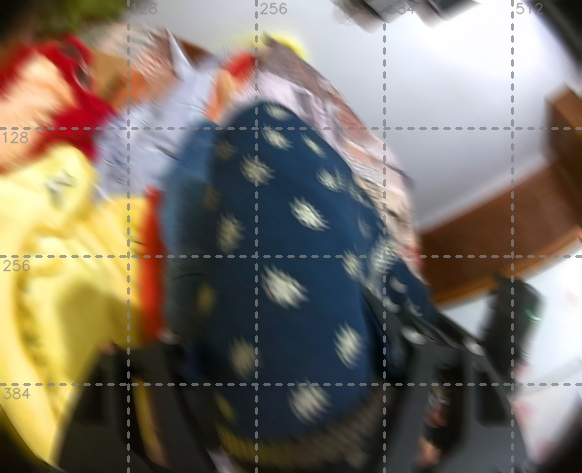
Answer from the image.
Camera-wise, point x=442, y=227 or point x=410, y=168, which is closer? Point x=410, y=168
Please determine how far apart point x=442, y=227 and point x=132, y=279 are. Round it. 96 in
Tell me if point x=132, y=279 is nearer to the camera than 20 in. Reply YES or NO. YES
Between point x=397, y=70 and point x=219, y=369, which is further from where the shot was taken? Point x=397, y=70
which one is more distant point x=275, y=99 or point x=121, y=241 Point x=275, y=99
